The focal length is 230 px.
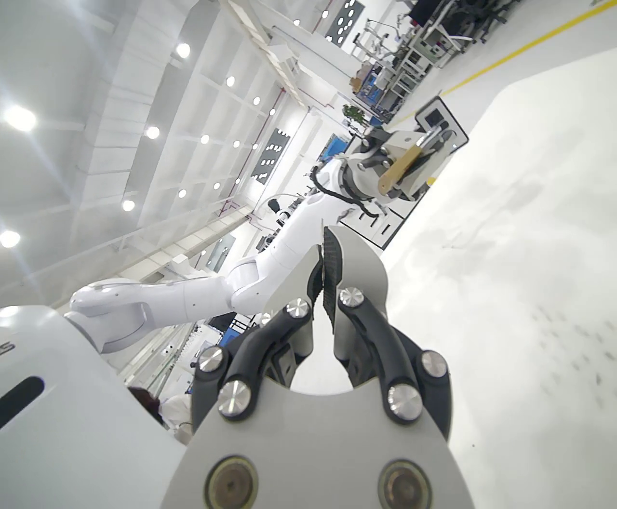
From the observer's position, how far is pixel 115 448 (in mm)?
245

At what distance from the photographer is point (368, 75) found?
17.931ft

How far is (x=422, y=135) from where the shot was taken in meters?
0.182

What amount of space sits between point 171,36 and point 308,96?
4.080 metres

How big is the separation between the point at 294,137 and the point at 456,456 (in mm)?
7062

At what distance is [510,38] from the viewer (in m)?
2.396

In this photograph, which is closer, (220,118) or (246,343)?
(246,343)

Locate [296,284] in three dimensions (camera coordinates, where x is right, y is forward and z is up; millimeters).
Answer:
(-7, 101, -18)

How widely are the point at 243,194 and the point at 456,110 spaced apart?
537.8 cm

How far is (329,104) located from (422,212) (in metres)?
6.913

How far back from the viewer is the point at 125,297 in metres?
0.438

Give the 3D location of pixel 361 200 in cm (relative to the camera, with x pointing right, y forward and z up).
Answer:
(6.8, 32.3, 5.9)

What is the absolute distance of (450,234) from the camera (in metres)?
0.400

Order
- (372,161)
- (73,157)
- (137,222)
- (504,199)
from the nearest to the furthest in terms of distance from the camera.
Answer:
(372,161), (504,199), (73,157), (137,222)

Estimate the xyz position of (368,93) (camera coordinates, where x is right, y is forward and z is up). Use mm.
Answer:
(1386, 5682, 3751)

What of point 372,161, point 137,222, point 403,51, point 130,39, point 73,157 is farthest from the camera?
point 403,51

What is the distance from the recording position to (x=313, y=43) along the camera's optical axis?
5.256 metres

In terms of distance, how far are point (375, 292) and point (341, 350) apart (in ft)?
0.089

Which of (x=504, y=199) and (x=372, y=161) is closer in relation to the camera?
(x=372, y=161)

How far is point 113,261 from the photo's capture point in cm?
426.5

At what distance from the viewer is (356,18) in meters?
5.599

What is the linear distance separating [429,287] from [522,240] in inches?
5.72

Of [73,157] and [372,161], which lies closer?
[372,161]
